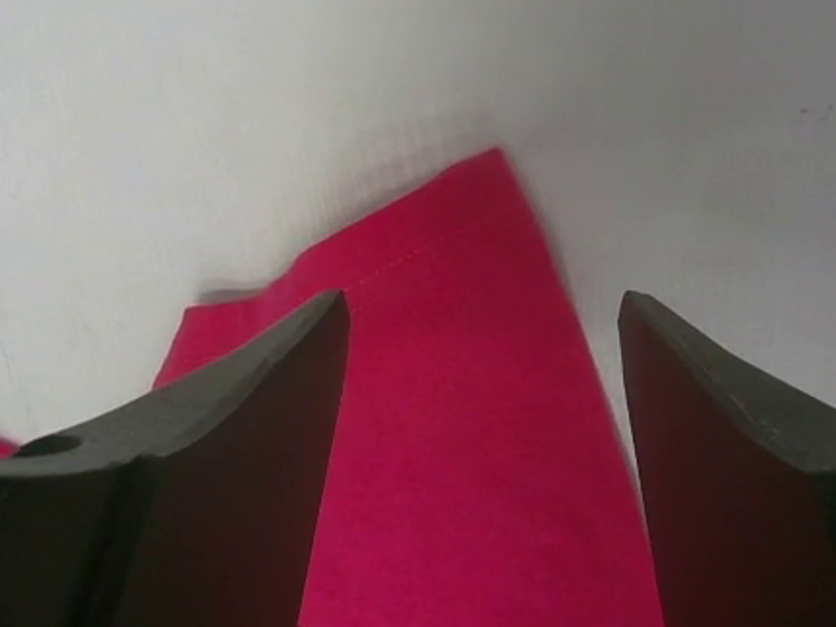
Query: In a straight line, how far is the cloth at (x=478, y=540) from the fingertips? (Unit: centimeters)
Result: 10.4cm
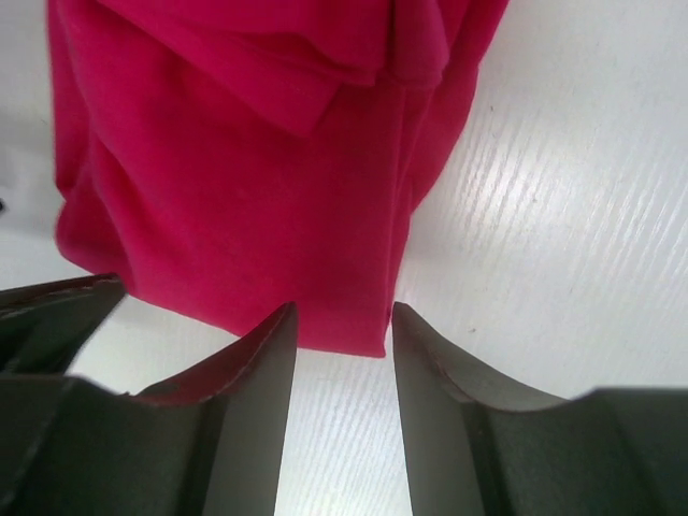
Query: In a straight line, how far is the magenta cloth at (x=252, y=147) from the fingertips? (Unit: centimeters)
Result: 7.4cm
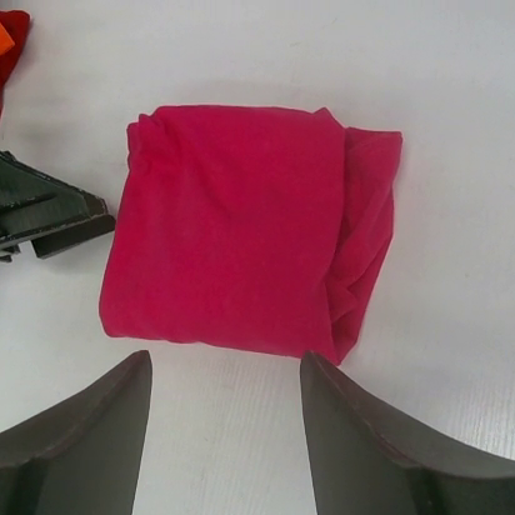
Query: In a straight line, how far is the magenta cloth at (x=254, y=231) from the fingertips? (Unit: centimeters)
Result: 21.6cm
